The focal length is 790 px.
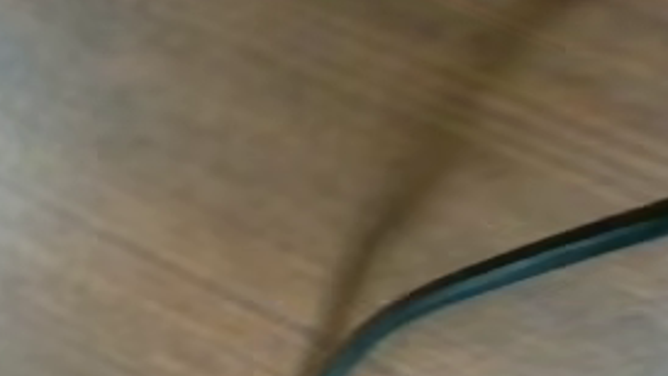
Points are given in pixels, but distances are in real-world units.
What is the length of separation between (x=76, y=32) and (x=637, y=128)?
9.6 centimetres

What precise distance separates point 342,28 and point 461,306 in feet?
0.168

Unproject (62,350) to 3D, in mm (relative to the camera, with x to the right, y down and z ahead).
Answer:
(-57, 34, 157)

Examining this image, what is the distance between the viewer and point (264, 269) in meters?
0.145

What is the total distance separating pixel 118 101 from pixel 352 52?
0.044m

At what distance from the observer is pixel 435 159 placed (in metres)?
0.135

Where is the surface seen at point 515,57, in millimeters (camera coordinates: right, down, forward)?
(28, -20, 129)

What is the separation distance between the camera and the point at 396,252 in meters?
0.139

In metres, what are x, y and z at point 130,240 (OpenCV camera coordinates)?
(-0.039, 0.010, 0.149)

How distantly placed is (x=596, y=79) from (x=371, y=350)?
0.058 metres

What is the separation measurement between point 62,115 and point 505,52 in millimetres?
80

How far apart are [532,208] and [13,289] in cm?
10.3

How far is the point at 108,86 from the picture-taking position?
0.144m

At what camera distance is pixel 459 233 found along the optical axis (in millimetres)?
136

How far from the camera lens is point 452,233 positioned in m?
0.136

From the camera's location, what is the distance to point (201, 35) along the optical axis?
13.8cm

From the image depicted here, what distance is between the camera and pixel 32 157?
15.0 centimetres

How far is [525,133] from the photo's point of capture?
0.429 ft
